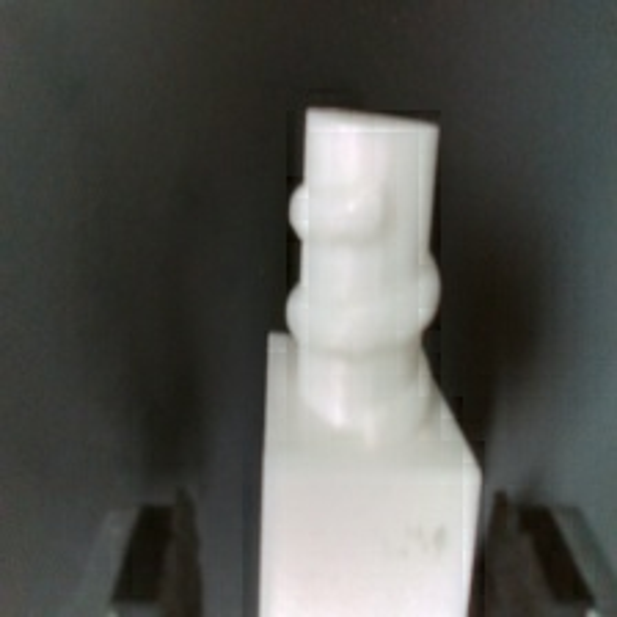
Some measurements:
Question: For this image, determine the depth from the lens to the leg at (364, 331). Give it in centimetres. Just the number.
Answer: 5.9

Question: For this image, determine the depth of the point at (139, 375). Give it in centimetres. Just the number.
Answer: 8.6

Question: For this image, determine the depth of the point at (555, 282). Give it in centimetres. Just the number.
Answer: 9.1

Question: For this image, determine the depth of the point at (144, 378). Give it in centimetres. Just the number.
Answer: 8.7

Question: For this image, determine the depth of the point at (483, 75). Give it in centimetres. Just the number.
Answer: 8.3

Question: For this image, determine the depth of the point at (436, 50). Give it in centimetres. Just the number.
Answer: 8.2

